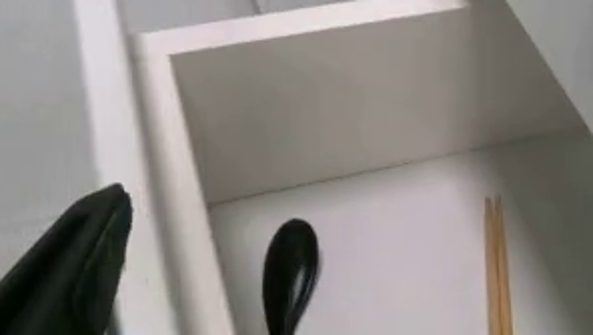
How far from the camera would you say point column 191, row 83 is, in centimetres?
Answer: 36.0 centimetres
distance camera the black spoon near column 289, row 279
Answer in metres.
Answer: 0.393 metres
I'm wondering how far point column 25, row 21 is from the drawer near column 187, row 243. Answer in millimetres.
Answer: 976 millimetres
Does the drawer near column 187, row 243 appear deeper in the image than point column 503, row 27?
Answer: No
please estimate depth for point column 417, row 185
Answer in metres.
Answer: 0.447 metres
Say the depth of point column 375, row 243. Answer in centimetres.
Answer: 42.2 centimetres
